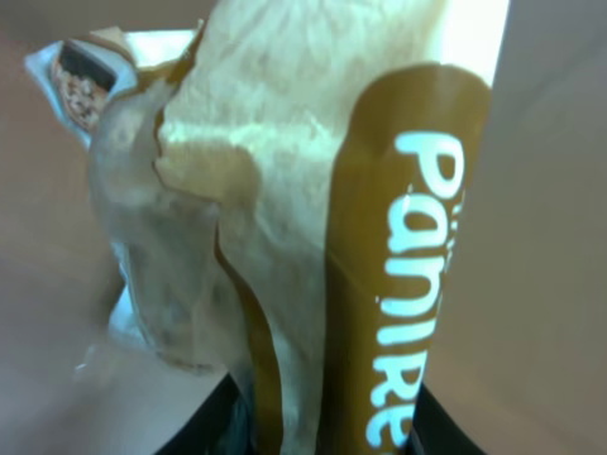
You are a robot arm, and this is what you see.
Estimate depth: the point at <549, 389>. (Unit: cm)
45.6

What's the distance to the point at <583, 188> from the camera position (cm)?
29.0

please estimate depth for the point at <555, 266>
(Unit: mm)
343

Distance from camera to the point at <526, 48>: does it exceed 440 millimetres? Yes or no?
No

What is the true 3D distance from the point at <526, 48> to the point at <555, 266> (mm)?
192

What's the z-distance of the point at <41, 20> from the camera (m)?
0.378

